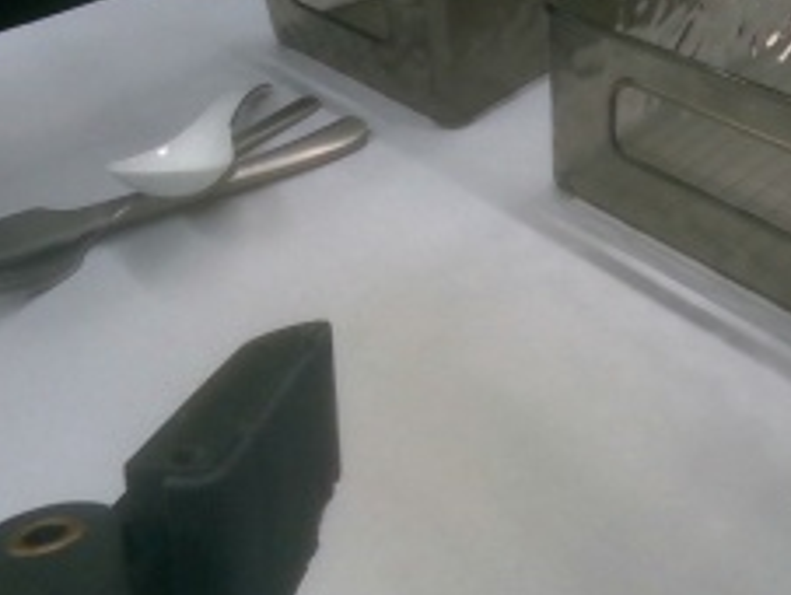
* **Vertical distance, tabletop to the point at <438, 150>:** 0mm
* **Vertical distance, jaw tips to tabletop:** 105mm
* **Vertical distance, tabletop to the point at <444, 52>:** 37mm
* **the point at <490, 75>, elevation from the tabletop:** 17mm
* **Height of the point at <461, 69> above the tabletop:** 26mm
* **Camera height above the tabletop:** 192mm
